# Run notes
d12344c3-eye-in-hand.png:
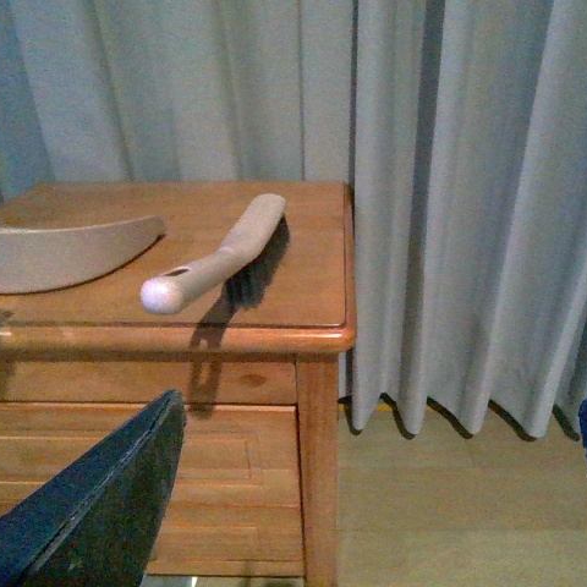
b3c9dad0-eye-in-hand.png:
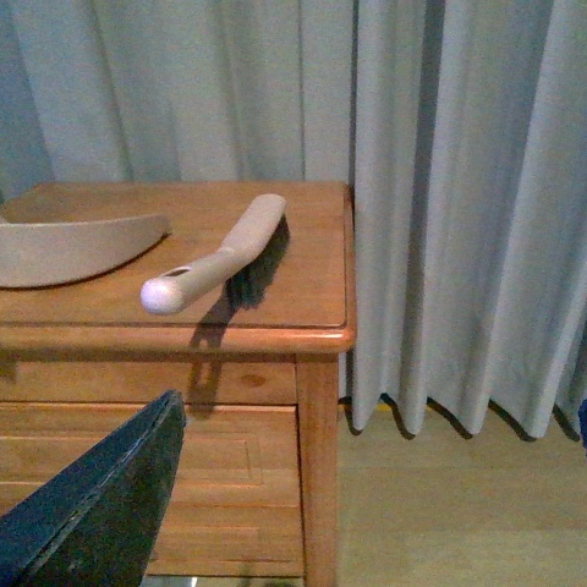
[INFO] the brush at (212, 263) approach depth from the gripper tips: 251 mm
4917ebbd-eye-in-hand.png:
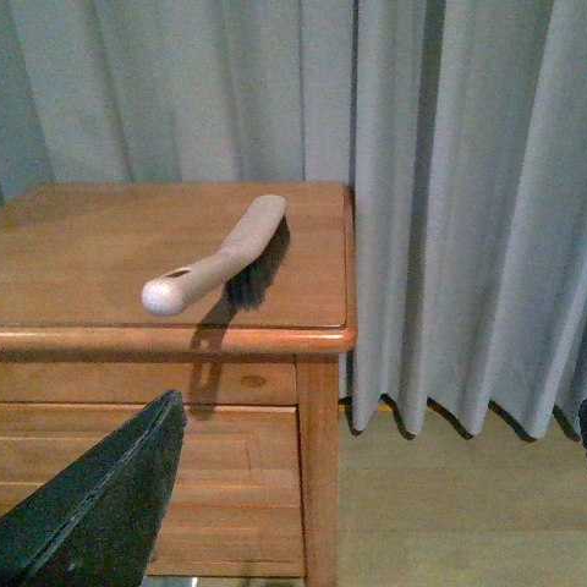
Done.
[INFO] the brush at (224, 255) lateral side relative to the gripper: left
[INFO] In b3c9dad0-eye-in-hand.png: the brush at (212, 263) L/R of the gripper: left
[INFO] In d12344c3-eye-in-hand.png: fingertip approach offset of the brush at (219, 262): 261 mm
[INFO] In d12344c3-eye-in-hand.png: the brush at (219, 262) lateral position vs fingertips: left by 100 mm
